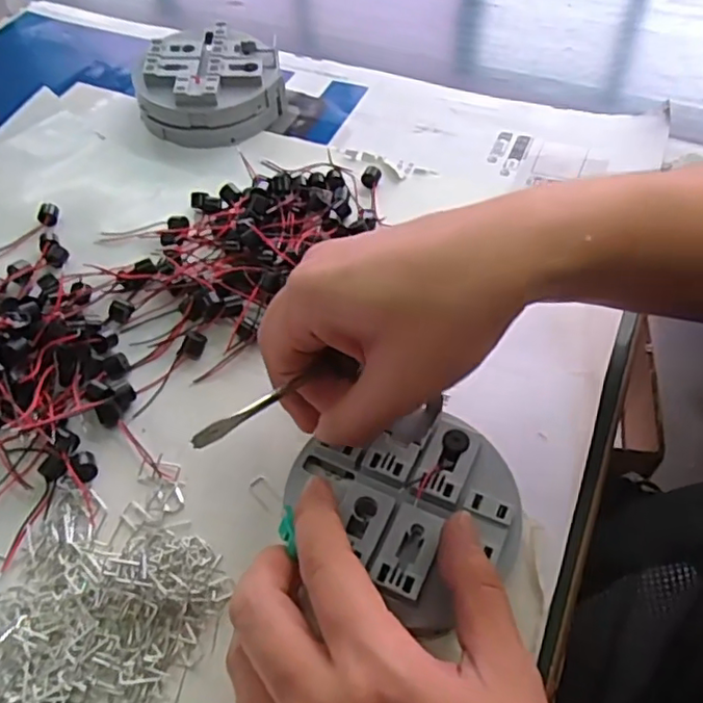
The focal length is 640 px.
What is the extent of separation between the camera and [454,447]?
0.292 m

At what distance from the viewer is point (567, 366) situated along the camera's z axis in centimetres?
33.8

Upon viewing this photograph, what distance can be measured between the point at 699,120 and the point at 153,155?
2.628 feet

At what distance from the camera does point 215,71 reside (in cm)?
45.6

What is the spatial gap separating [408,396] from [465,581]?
7.2 centimetres

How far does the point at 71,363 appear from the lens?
0.345 m

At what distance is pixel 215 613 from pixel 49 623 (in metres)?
0.067

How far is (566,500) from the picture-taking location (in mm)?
295

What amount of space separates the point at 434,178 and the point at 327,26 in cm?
83.7

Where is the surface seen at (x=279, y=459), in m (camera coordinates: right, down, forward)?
(-0.035, 0.052, 0.312)

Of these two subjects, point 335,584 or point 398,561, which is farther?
point 398,561

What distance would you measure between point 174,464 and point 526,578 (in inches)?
6.72

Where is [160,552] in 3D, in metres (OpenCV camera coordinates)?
(-0.084, 0.088, 0.282)

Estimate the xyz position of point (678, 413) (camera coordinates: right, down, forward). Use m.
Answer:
(0.591, 0.112, 1.166)

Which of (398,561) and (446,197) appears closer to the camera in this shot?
(398,561)

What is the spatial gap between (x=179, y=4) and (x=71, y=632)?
120.8 centimetres

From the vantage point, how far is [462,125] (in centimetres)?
47.4

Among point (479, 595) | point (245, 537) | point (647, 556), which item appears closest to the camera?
point (479, 595)

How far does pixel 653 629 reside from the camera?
365mm

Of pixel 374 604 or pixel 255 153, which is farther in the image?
pixel 255 153

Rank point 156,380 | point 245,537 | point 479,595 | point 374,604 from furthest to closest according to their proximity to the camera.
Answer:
point 156,380 > point 245,537 > point 479,595 > point 374,604

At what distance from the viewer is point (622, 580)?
39.5 cm

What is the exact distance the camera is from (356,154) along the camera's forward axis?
0.446 m
